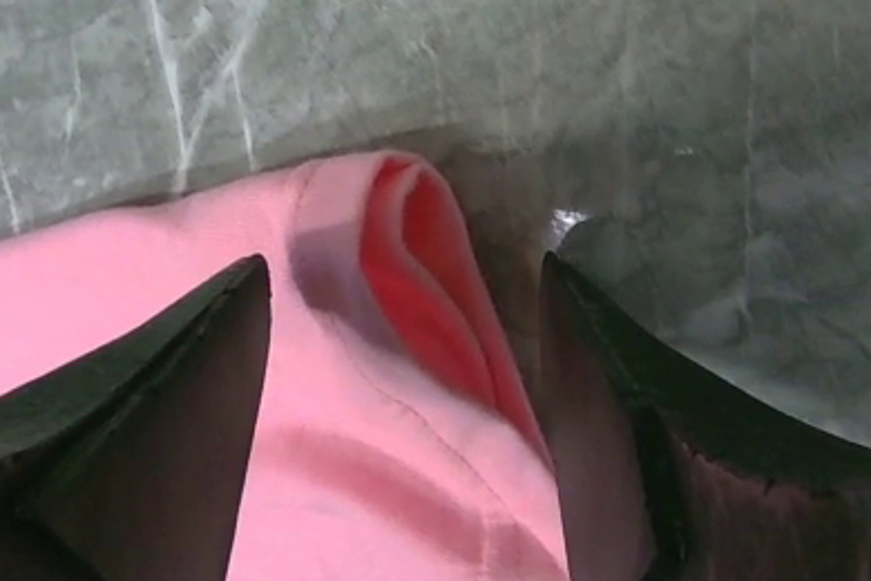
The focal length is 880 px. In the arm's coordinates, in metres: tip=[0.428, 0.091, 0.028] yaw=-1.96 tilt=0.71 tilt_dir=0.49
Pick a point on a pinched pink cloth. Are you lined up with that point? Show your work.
Pinched pink cloth: at (398, 577)
Spot straight below the gripper: (401, 278)
Offset right in the picture ~ -0.013 m
Offset up in the picture ~ -0.096 m
Picture right, in the arm's axes = (cos(yaw), sin(yaw)) = (cos(-1.96), sin(-1.96)) = (-0.379, -0.925)
Picture up, in the arm's axes = (-sin(yaw), cos(yaw)) = (0.925, -0.379)
Move = offset right * picture right + offset up * picture up = -0.013 * (-0.379, -0.925) + (-0.096) * (0.925, -0.379) = (-0.084, 0.048) m
New position = tip + move = (0.428, 0.091) + (-0.084, 0.048) = (0.344, 0.139) m
Length of the move = sqrt((-0.084)**2 + 0.048**2) = 0.097 m
Lined up (within 0.02 m)? 0.097 >= 0.02, so no
